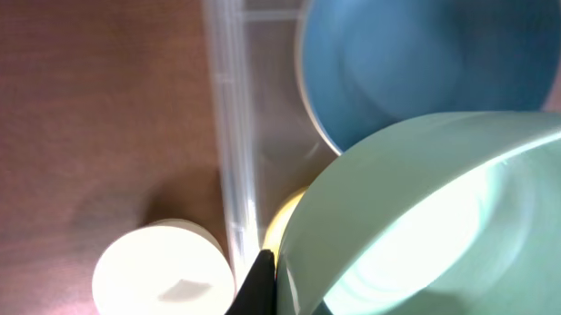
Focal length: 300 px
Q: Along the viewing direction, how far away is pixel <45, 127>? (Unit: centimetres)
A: About 27.2 cm from the camera.
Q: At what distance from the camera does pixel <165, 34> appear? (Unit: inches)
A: About 10.6 in from the camera.
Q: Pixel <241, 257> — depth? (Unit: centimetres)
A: Roughly 31.3 cm from the viewpoint.
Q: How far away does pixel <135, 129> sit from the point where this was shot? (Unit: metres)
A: Roughly 0.280 m from the viewpoint.
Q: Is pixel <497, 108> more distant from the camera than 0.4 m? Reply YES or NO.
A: NO
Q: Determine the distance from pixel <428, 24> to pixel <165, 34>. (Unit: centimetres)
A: That's roughly 24.2 cm.
